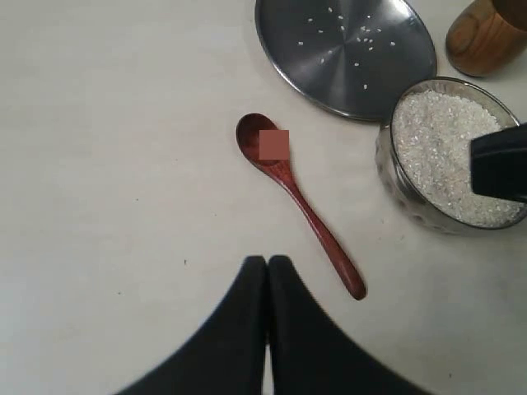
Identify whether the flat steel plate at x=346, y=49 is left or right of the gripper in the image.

right

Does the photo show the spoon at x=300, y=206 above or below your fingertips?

Above.

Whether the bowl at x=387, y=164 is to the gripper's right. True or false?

True.

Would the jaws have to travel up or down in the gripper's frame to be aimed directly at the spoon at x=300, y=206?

down

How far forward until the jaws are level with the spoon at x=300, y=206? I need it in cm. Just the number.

21.2

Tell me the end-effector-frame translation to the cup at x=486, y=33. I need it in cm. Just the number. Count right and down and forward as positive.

22.1, -6.5, 33.0

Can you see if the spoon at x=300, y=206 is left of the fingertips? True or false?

False.

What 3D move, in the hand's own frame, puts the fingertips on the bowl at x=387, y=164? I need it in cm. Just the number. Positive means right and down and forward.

9.9, 3.2, 20.9

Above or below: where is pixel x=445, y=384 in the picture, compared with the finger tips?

Below.

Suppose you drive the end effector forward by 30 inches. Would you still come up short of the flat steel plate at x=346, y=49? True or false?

False.

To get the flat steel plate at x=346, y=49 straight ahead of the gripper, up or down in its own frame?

up

